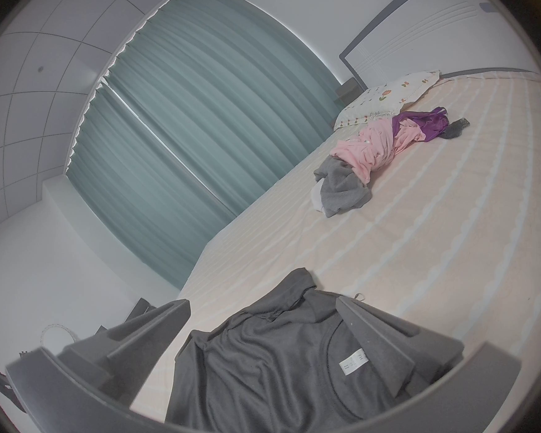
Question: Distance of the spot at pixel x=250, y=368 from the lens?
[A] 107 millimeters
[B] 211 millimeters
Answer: B

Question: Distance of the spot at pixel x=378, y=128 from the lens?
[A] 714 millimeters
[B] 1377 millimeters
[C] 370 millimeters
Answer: C

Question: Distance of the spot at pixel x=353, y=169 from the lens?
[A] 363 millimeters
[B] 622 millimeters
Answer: A

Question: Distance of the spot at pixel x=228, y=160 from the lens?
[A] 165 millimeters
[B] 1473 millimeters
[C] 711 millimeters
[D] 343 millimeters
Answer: B

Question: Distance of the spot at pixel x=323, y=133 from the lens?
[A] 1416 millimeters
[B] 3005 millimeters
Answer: A

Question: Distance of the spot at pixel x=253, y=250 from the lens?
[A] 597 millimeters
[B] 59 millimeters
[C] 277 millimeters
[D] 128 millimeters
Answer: A

